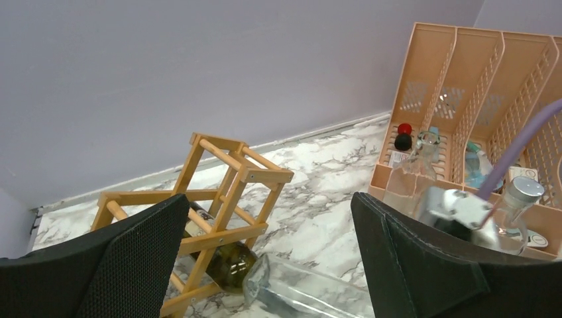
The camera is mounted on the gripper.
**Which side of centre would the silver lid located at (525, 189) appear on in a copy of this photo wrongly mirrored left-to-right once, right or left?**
Left.

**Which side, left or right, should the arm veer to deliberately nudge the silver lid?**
Right.

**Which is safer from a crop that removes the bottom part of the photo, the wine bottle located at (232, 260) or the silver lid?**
The silver lid.

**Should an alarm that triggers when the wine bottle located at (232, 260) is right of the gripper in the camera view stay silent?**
Yes.

